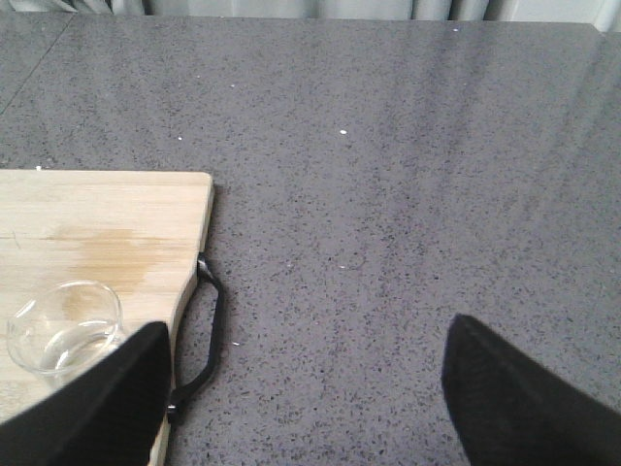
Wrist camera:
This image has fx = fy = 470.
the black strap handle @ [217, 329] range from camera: 11.6 inches
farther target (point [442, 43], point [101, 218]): point [442, 43]
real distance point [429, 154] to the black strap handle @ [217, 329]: 9.8 inches
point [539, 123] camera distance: 18.5 inches
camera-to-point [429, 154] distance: 17.0 inches
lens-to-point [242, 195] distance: 15.4 inches
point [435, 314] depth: 12.5 inches
